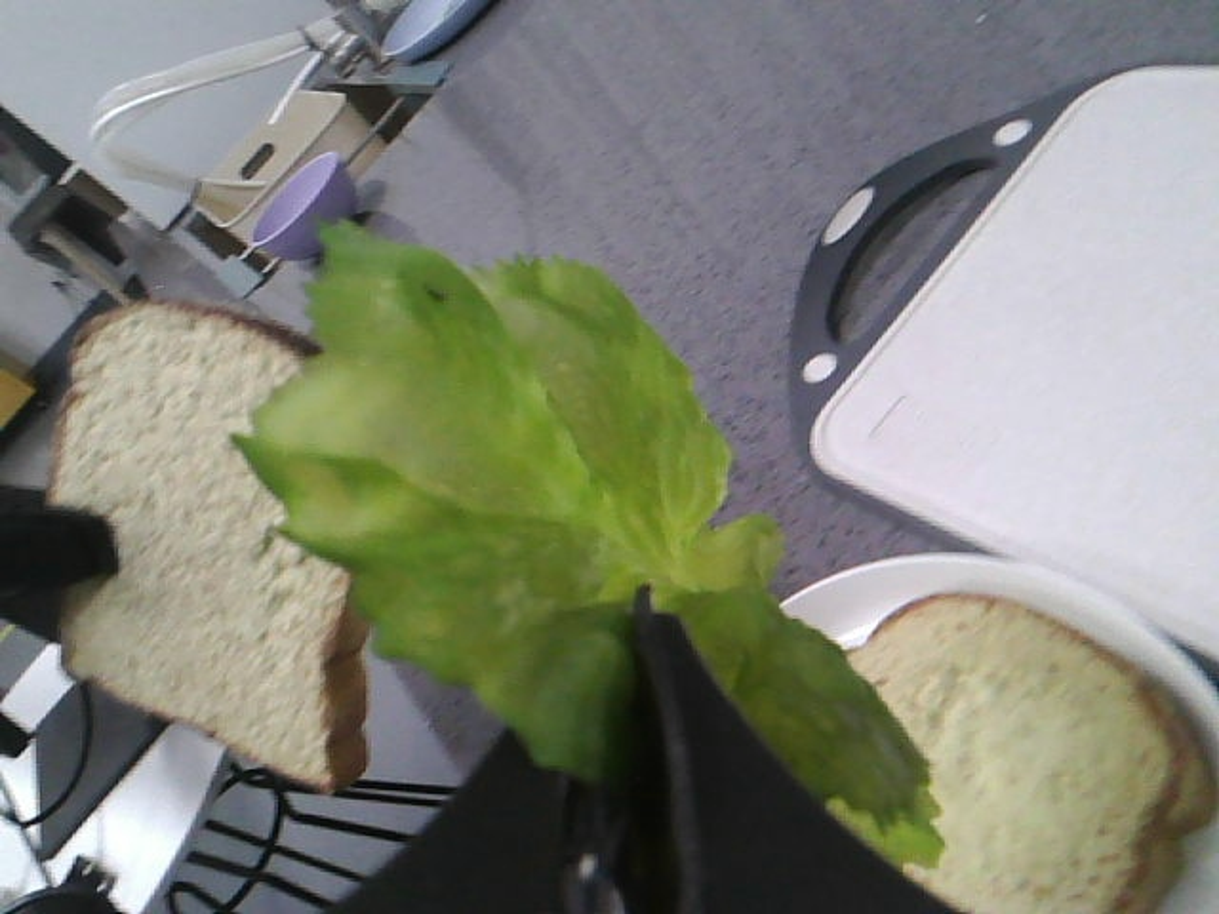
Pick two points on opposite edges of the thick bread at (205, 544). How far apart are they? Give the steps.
Physical size: about 13.2 cm
Opposite edges: (185, 305), (222, 740)
Apparent size = sqrt((222 - 185)^2 + (740 - 305)^2) = 437 px
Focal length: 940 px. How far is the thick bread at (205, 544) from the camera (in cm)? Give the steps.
Depth = focal length * physical size / apparent size = 940 * 13.2 / 437 = 28.4 cm
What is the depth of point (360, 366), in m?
0.099
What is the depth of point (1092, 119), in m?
0.425
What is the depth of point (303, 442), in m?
0.095
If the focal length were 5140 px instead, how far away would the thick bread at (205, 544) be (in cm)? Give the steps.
Depth = focal length * physical size / apparent size = 5140 * 13.2 / 437 = 155.3 cm
